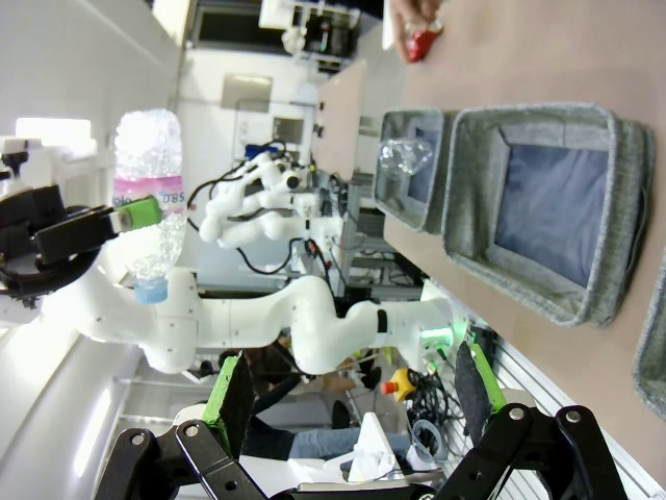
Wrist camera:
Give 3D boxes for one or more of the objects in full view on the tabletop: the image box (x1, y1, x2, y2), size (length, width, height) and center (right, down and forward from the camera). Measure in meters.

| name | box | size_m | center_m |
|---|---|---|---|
| gray fabric basket | [442, 103, 654, 326] | [0.291, 0.224, 0.081] | [0.247, -0.060, 0.415] |

